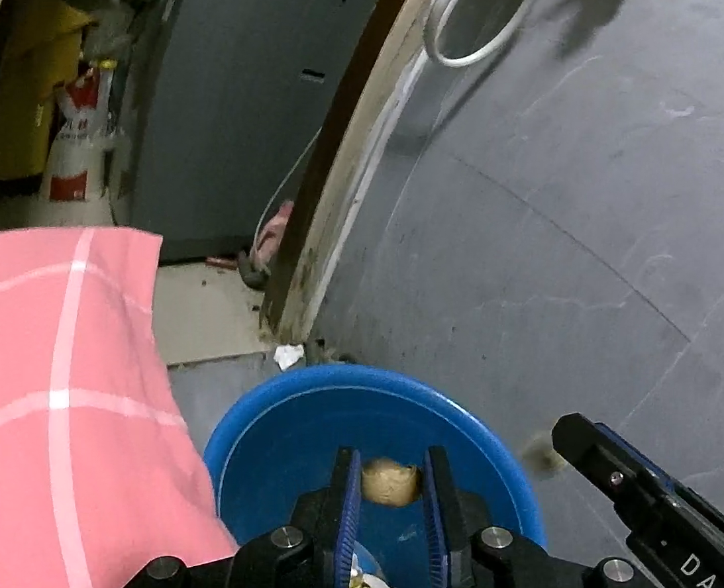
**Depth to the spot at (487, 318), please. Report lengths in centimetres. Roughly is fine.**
Depth: 68 centimetres.

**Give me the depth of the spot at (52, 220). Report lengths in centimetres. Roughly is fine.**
About 105 centimetres.

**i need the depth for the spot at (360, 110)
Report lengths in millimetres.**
Roughly 722 millimetres from the viewpoint.

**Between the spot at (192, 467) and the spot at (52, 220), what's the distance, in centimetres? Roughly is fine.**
It's about 136 centimetres.

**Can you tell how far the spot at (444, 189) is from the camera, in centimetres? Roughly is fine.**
75 centimetres or so.

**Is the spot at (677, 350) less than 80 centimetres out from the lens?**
Yes.

